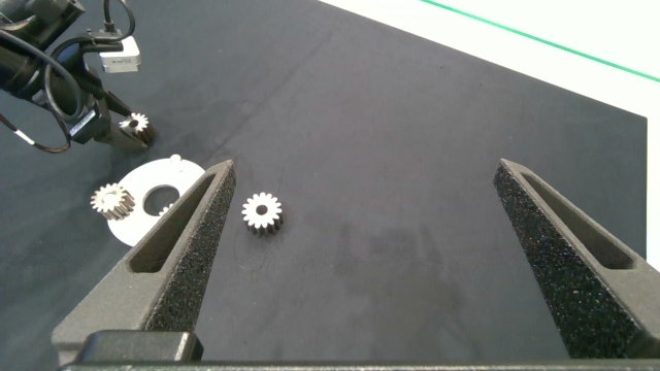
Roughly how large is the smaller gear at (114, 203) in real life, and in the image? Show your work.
Real size ≈ 4.8 cm
Edges: (98, 190), (129, 214)
Size in the image = √((129 − 98)² + (214 − 190)²) = 39 px
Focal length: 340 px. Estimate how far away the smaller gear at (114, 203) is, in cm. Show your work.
Distance from the camera = focal length × real size ÷ size in the image = 340 × 4.8 ÷ 39 = 41.8 cm
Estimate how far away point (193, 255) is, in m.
0.087
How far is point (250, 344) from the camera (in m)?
0.379
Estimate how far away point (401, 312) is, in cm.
40.7
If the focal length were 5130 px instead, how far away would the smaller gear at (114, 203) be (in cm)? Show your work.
Distance from the camera = focal length × real size ÷ size in the image = 5130 × 4.8 ÷ 39 = 631.4 cm
